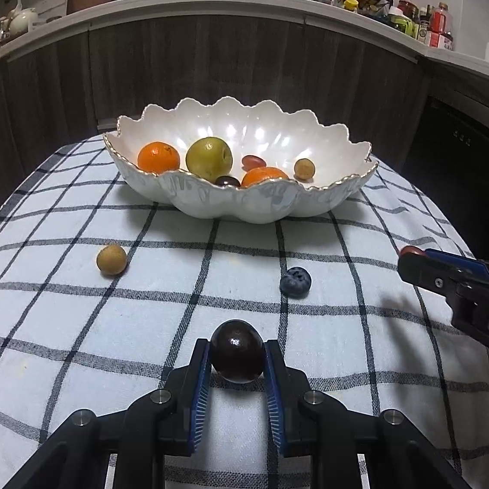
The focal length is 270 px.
Query: If you sort the blueberry and the green apple by negative x ascending, which is at index 0, the green apple or the blueberry?
Result: the blueberry
Query: If a cover slid in from the right edge of the image, would the green apple be hidden after or before the longan?
Result: before
Query: If the camera were centred on the dark purple grape at <236, 350> and should pan to centre the longan, which pan direction would be an error, right or left?
Result: right
Query: Suppose a sound pulse were emitted from the camera. Which would it hit sooner, the longan or the dark purple grape at <236, 350>?
Result: the dark purple grape
Query: Were both items moved onto the same ray from the camera without changing their distances, which would be the occluder, the green apple or the dark purple grape at <236, 350>?
Result: the dark purple grape
Query: If the goal is to get the checked cloth at <68, 314> nearer the photo's vertical midline, should I tap its right or left side?
Result: left
